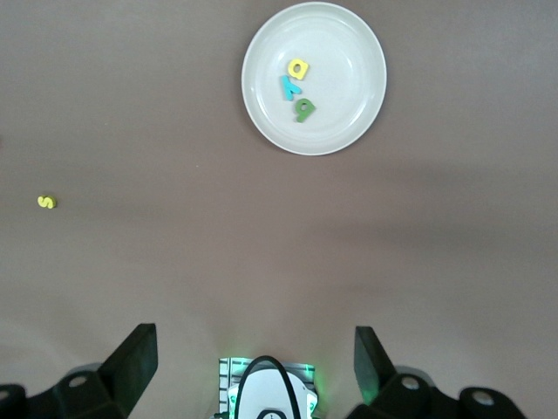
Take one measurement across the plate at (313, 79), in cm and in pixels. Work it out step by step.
Real size ≈ 19.9 cm
Edge pixels: (241, 78), (386, 78)
Apparent size = 386 - 241 = 145 px
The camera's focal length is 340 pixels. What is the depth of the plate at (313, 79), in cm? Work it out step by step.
Depth = focal length * real size / apparent size = 340 * 19.9 / 145 = 46.7 cm
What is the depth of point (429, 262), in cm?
57.9
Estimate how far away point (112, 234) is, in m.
0.587
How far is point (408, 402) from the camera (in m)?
0.096
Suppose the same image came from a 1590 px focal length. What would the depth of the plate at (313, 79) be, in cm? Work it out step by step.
Depth = focal length * real size / apparent size = 1590 * 19.9 / 145 = 218.2 cm
